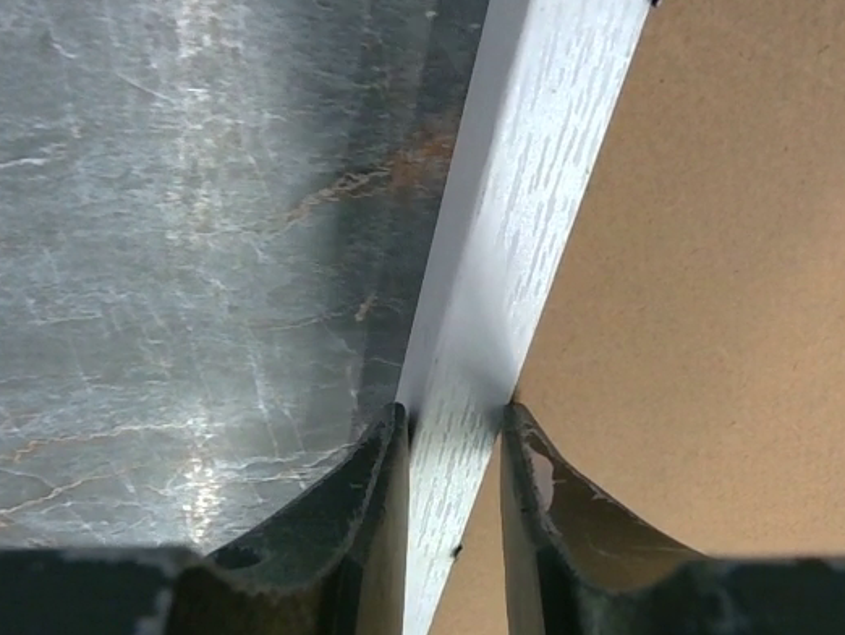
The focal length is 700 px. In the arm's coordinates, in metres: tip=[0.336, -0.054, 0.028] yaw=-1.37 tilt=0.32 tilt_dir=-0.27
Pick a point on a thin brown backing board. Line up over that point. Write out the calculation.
Thin brown backing board: pixel (834, 375)
Spot straight below the gripper: (457, 417)
Offset right in the picture ≈ 0.092 m
Offset up in the picture ≈ -0.003 m
Picture right, in the arm's axes = (cos(yaw), sin(yaw)) = (cos(-1.37), sin(-1.37)) = (0.199, -0.980)
Picture up, in the arm's axes = (-sin(yaw), cos(yaw)) = (0.980, 0.199)
Move = offset right · picture right + offset up · picture up = 0.092 · (0.199, -0.980) + (-0.003) · (0.980, 0.199) = (0.015, -0.091) m
New position = tip + move = (0.336, -0.054) + (0.015, -0.091) = (0.351, -0.145) m
Length of the move = √(0.015² + (-0.091)²) = 0.092 m
Already lined up (within 0.02 m)? 0.092 ≥ 0.02, so no
